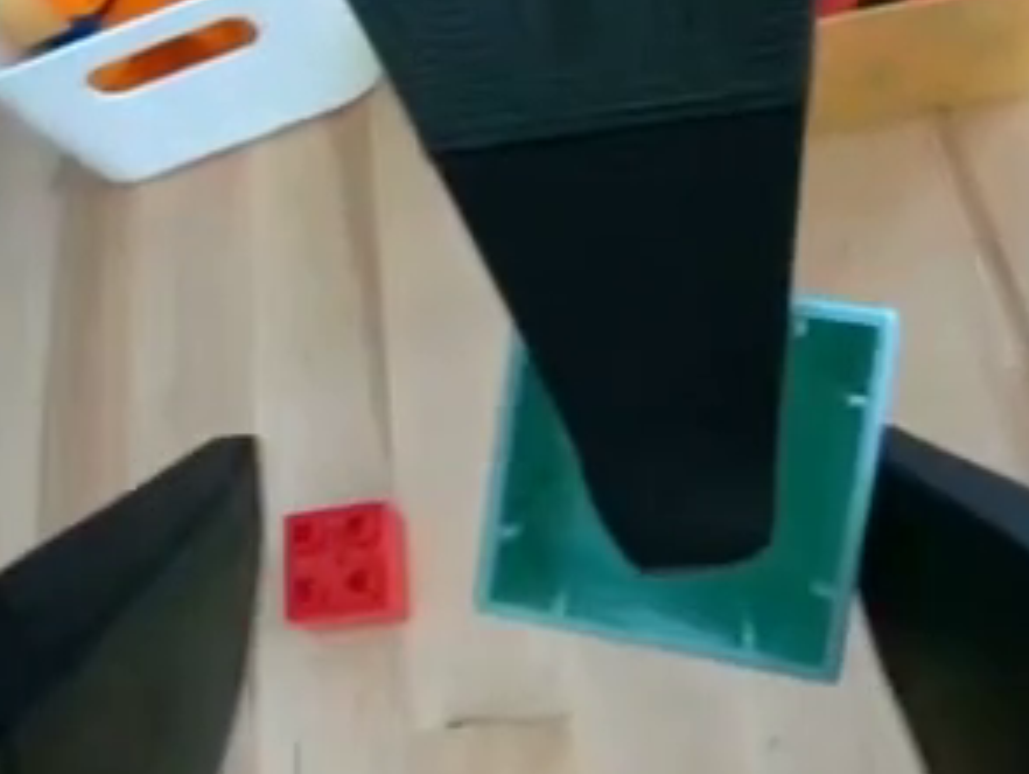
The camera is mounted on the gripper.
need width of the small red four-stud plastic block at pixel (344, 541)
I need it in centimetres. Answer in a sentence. From the image, the width of the small red four-stud plastic block at pixel (344, 541) is estimated at 3.4 cm.
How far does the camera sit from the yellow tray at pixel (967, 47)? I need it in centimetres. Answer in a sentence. The z-distance from the camera to the yellow tray at pixel (967, 47) is 32.5 cm.
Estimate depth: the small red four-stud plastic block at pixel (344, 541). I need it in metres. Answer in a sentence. The estimated depth of the small red four-stud plastic block at pixel (344, 541) from the camera is 0.329 m.
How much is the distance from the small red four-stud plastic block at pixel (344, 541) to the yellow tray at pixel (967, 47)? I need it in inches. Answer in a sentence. Going straight from the small red four-stud plastic block at pixel (344, 541) to the yellow tray at pixel (967, 47) covers 9.0 in.
